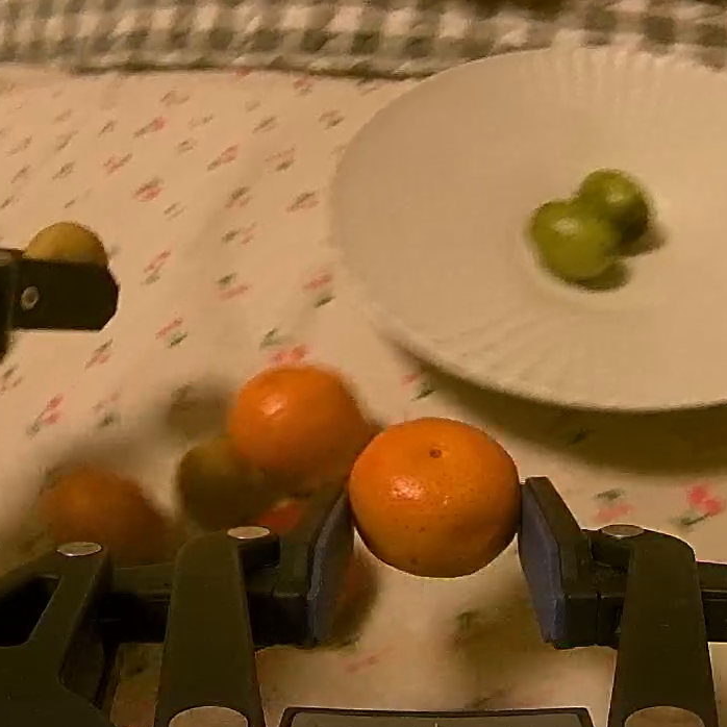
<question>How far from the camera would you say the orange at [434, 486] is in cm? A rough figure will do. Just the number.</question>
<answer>12</answer>
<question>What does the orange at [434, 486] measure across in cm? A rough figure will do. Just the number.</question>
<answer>3</answer>
